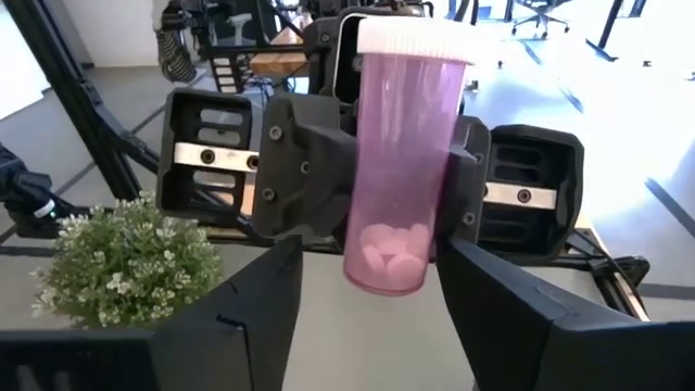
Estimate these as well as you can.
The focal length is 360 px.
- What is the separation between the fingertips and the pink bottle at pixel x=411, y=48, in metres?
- Approx. 0.059 m.
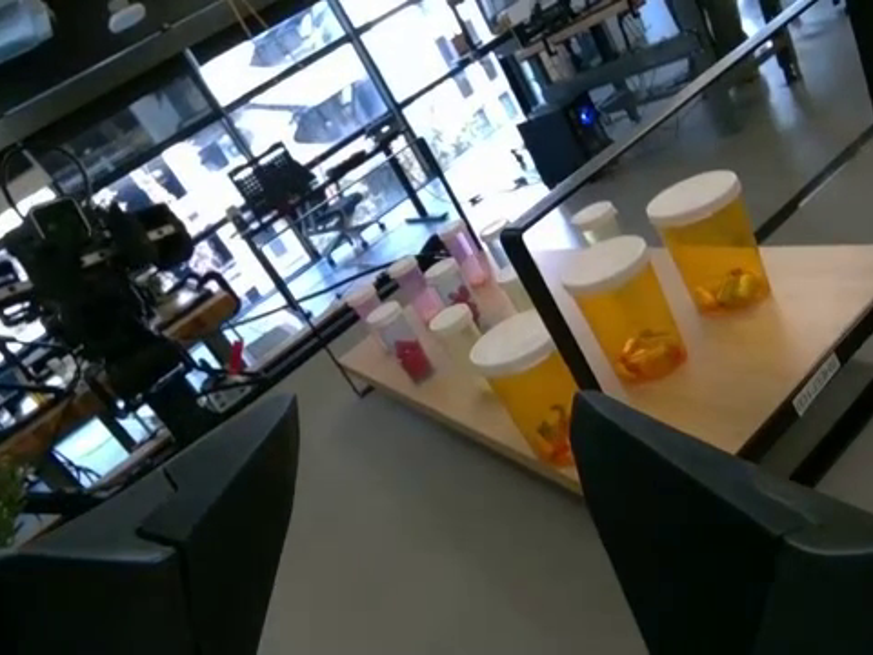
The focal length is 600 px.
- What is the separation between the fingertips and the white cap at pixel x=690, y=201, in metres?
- Approx. 0.255 m.
